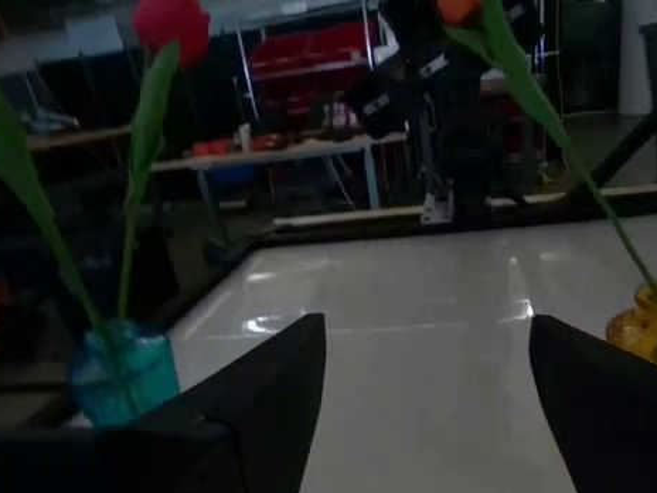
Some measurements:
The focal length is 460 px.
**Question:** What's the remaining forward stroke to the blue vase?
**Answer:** approx. 16.8 cm

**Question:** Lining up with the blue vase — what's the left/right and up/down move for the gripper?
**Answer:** left 19.5 cm, down 12.9 cm

